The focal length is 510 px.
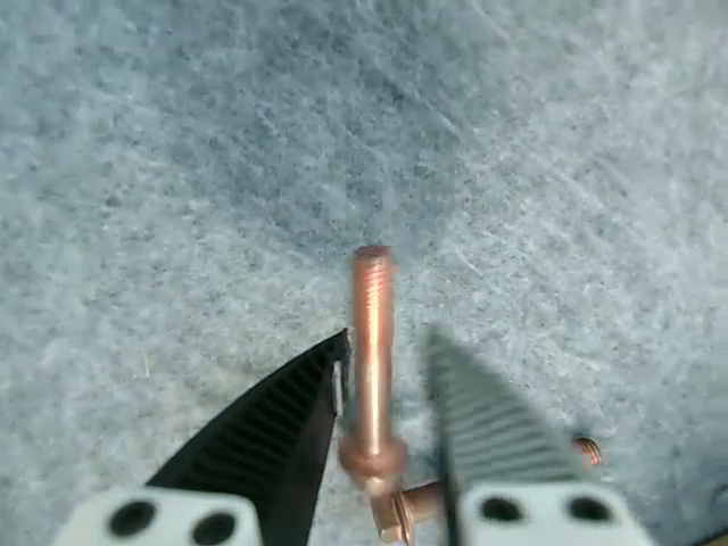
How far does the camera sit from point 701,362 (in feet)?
0.541

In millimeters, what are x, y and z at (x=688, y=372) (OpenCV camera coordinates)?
(104, 32, 165)

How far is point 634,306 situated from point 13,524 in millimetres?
192

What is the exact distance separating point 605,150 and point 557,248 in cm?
2.9

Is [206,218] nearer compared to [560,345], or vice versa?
[206,218]

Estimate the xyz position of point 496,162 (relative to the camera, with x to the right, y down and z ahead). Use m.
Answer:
(0.035, -0.029, 0.137)

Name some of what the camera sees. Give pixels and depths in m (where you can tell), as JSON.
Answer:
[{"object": "copper bolt", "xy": [371, 342]}, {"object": "grey carpet", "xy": [171, 172], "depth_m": 0.125}]

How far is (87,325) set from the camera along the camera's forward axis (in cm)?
13.3

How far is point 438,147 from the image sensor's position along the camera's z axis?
0.133m

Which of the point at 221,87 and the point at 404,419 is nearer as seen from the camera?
the point at 221,87

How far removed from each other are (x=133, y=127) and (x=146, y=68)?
0.045ft

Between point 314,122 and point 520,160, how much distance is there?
0.055 m

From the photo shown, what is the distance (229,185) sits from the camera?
12.8 centimetres

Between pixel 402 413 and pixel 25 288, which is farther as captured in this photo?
pixel 402 413

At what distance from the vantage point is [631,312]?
0.156m

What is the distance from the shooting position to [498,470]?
84 millimetres

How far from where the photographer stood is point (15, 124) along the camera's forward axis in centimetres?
11.7

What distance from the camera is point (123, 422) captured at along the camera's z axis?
5.56 inches
